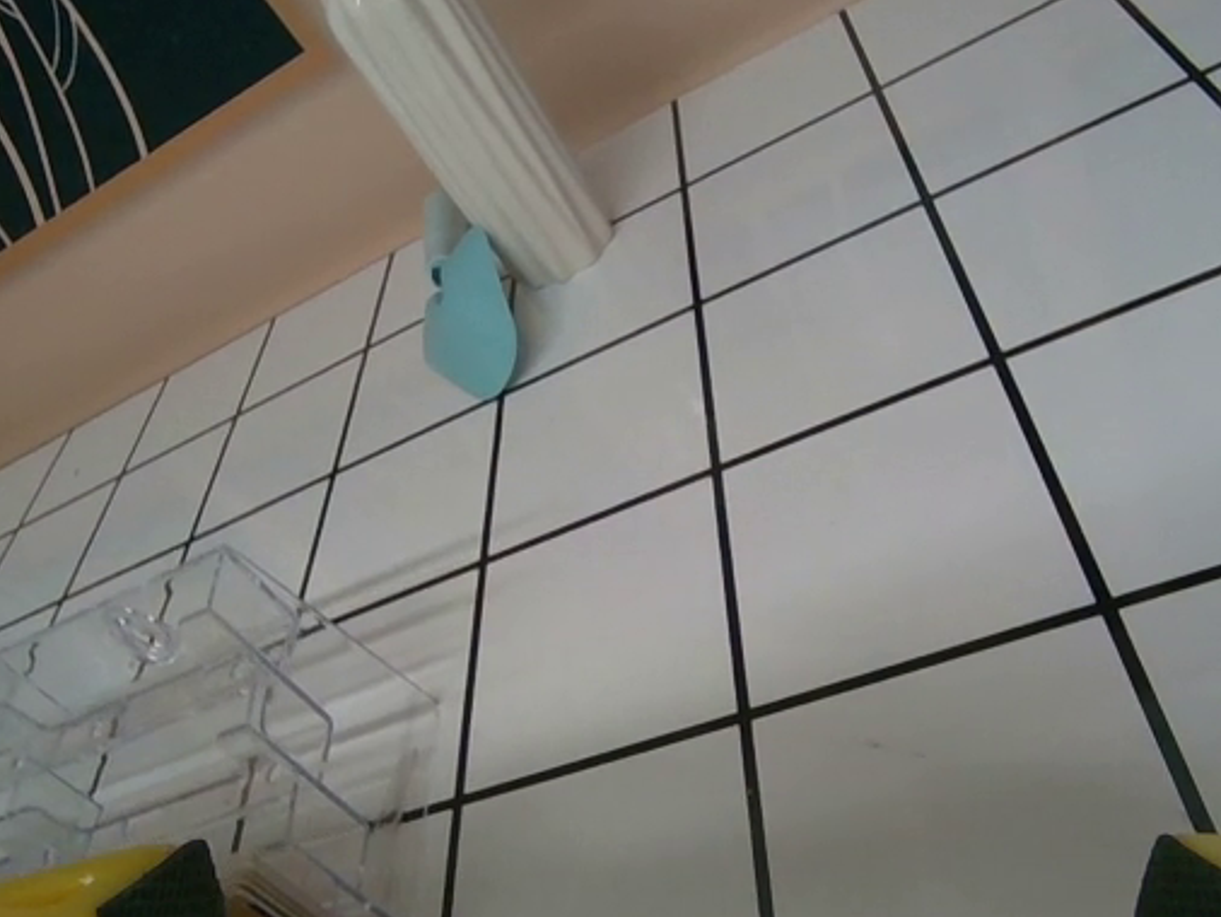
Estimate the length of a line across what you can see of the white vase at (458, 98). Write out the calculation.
Real size: about 5.4 cm
Edges: (406, 131), (513, 66)
Size in pixels = sqrt((513 - 406)^2 + (131 - 66)^2) = 125 px
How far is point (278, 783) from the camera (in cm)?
34.8
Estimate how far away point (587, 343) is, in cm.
42.6
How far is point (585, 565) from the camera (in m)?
0.340
